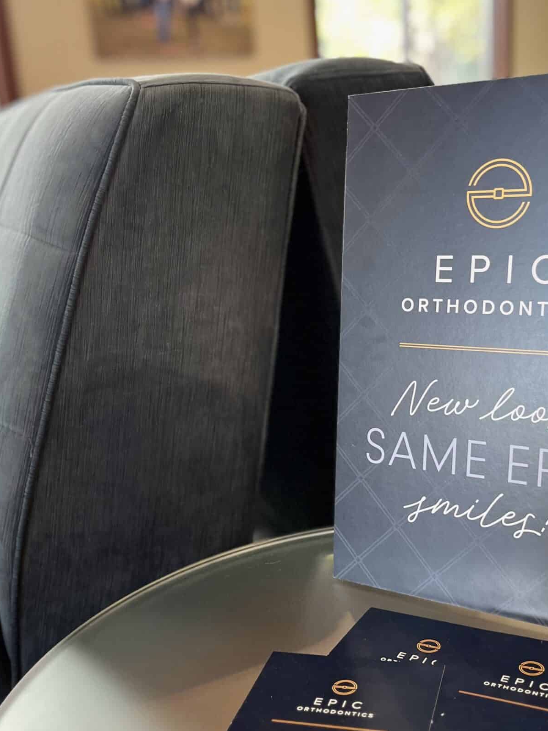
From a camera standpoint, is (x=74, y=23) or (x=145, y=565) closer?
(x=145, y=565)

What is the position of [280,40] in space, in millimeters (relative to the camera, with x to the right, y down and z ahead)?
(45, -1934, 4798)

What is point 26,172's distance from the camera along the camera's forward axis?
0.87 meters

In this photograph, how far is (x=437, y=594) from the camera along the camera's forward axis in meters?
0.53

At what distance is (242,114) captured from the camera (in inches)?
28.7

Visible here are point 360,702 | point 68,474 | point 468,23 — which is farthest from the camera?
point 468,23

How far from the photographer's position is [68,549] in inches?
28.8

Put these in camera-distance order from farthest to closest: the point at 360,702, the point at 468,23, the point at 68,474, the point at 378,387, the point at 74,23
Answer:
the point at 468,23 → the point at 74,23 → the point at 68,474 → the point at 378,387 → the point at 360,702

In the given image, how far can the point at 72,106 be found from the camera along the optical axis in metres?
0.81

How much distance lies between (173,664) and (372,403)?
223 mm

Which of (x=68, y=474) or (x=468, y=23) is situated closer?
(x=68, y=474)

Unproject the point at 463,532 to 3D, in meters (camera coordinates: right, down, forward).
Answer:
(0.13, 0.11, 0.52)

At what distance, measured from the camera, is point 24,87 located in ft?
14.1

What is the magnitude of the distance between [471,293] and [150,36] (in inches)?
174

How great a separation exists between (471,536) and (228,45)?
458cm

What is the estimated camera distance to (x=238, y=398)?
78 centimetres

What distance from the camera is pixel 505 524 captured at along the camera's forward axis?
0.50 metres

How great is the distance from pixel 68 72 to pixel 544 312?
440 cm

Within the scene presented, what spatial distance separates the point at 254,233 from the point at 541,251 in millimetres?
340

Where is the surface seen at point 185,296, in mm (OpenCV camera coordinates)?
(-81, -63, 732)

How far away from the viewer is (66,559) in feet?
2.40

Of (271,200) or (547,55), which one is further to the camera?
(547,55)

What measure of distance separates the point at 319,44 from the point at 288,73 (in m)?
4.50
